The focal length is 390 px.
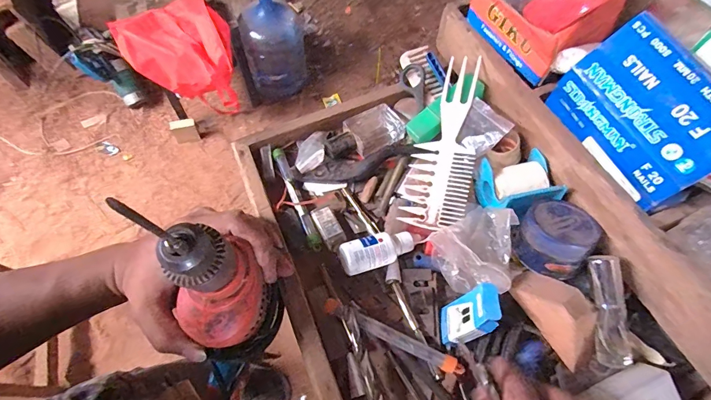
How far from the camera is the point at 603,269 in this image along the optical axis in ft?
1.048

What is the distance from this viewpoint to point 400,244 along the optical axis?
0.374m

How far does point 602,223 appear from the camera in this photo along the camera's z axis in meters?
0.346

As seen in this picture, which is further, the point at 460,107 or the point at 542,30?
the point at 460,107

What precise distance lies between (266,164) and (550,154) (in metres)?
0.292

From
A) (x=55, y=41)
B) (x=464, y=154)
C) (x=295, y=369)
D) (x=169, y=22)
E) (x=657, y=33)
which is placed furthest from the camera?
(x=55, y=41)

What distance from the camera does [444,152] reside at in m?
0.402

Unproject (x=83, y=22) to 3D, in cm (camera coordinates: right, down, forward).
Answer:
(-120.2, -78.3, 172.3)

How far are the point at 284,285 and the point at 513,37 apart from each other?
325mm

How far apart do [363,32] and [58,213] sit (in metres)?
1.585

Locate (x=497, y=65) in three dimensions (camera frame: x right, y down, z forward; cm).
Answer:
(14.8, -14.0, 40.3)

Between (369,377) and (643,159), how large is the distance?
0.277m

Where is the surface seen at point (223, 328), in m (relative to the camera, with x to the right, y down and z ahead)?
(-0.102, 0.100, 0.303)

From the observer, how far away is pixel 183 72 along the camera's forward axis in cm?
139.9

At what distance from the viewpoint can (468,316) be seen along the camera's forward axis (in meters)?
0.327

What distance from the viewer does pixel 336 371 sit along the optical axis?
34.3 centimetres

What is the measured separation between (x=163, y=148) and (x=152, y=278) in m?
1.558

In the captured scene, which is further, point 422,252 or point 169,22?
point 169,22

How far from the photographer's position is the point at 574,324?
30.5 centimetres

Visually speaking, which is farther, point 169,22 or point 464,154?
point 169,22

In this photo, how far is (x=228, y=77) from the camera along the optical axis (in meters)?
1.443

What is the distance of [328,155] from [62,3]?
6.183 feet

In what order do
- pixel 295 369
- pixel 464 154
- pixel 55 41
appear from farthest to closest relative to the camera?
pixel 55 41 > pixel 295 369 > pixel 464 154
